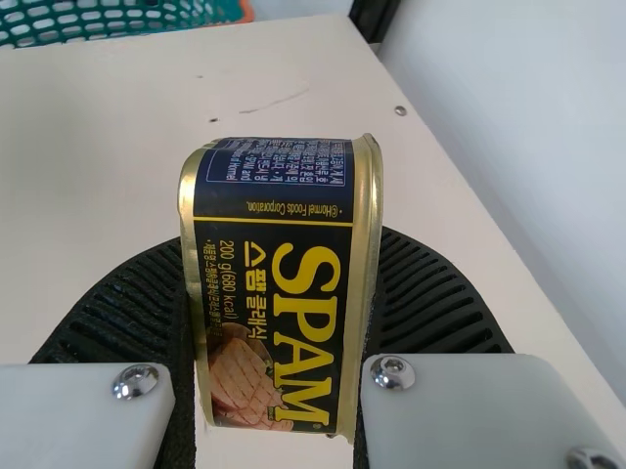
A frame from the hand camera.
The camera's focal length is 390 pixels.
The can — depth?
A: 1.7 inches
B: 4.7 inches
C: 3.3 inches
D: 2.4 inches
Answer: C
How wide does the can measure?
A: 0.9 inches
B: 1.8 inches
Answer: B
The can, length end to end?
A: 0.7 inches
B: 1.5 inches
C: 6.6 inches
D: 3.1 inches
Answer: D
